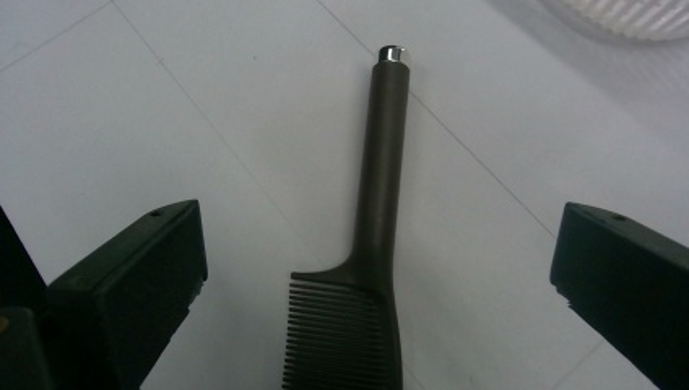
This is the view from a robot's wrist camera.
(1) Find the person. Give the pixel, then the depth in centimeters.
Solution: Not in view
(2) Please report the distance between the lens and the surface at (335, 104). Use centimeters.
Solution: 18.7
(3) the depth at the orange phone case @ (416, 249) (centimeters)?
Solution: Not found
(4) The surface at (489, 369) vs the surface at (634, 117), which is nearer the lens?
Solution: surface at (489, 369)
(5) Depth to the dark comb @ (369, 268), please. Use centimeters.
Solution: 15.6
